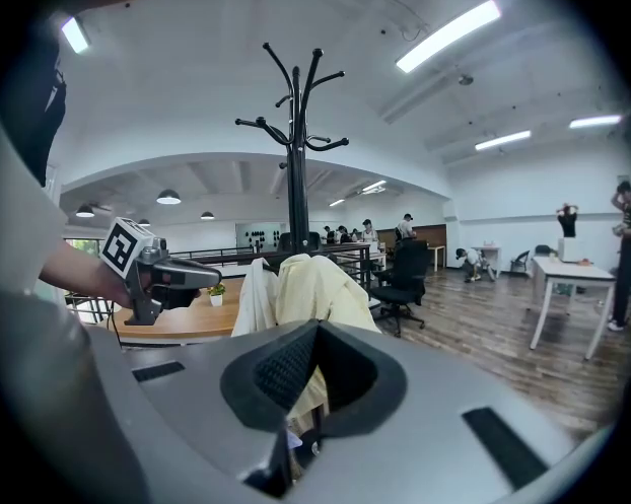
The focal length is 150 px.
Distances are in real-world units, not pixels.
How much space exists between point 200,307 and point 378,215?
20.510ft

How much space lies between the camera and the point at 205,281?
0.645 ft

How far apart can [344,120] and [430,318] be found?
125.76 inches

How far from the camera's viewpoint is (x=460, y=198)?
322.1 cm

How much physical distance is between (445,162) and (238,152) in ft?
16.39

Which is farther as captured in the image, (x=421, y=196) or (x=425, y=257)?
(x=421, y=196)

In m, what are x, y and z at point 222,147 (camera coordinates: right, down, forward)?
(-1.013, -1.125, 1.330)

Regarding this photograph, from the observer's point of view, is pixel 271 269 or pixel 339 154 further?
pixel 339 154

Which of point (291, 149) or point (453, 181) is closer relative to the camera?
point (291, 149)

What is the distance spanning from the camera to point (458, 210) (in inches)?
131.79

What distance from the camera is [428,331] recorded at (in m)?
1.40

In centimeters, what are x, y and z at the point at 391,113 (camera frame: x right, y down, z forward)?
(139.8, -259.7, 208.2)

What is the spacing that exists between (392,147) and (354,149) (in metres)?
1.00

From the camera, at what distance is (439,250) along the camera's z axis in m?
4.10

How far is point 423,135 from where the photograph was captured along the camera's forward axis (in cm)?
254.5

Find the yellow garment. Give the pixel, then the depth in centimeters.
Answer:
(317, 286), 23.4 centimeters

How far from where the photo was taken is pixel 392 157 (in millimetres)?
2371

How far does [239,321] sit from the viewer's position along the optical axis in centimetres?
36.8
